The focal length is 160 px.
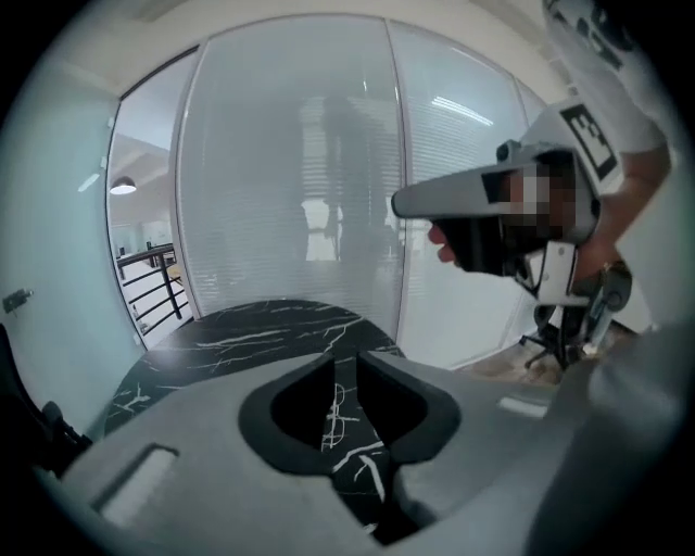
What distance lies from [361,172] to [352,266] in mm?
418

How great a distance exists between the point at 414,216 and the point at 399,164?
716 mm

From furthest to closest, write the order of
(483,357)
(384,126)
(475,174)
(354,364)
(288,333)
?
(483,357)
(384,126)
(288,333)
(354,364)
(475,174)

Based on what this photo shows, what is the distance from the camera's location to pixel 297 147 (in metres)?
0.57

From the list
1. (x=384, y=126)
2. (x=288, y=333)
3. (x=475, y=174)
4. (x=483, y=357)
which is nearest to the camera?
(x=475, y=174)

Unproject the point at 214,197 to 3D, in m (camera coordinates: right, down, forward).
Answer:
(-0.598, -0.353, 0.583)

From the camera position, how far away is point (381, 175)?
0.64 m

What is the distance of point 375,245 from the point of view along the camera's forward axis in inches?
28.58

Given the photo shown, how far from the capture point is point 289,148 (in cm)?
56.9

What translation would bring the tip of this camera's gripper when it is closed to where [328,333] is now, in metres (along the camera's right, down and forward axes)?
(-0.064, 0.130, 0.377)

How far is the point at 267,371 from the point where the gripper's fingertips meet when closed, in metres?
0.06

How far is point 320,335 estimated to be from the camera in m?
0.48

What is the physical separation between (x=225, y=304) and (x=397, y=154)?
43.57 inches

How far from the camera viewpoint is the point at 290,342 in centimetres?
44.7

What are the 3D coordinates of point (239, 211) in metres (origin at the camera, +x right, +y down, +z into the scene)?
(-0.470, -0.280, 0.619)

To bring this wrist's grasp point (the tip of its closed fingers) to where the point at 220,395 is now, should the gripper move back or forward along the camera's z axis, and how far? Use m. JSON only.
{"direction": "back", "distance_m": 0.065}

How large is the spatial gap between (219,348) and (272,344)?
0.17 meters

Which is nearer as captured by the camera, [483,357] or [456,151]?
[456,151]

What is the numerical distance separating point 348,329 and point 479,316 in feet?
3.26

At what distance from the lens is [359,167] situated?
626 mm

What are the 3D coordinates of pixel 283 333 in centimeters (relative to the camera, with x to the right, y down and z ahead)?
(-19.7, 18.7, 48.2)

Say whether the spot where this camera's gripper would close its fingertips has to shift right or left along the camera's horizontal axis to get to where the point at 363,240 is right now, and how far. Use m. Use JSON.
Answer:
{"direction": "right", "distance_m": 0.066}

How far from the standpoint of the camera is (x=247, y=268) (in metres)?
0.69

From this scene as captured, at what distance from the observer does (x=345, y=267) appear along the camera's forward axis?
74.1 cm

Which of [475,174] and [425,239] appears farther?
[425,239]

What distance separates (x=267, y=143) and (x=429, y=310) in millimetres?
1142
